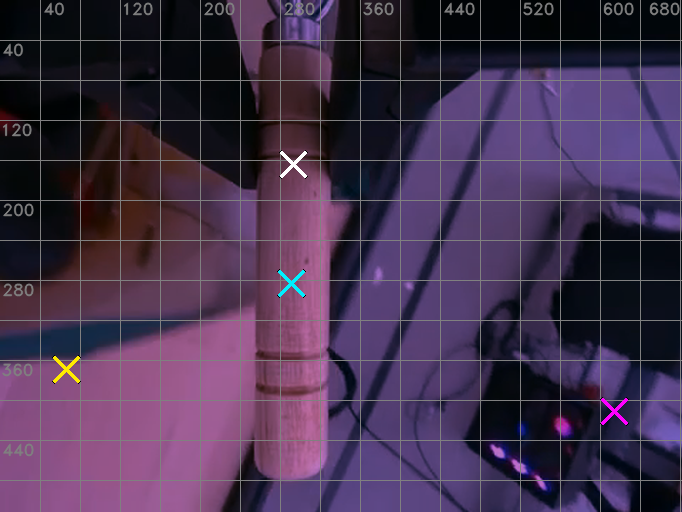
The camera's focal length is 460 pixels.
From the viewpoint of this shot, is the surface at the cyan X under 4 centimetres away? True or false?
False
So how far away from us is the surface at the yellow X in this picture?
24.4 centimetres
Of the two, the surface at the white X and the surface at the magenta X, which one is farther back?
The surface at the magenta X
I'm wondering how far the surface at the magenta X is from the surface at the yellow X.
243.5 centimetres
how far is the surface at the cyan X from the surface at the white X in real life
2.5 centimetres
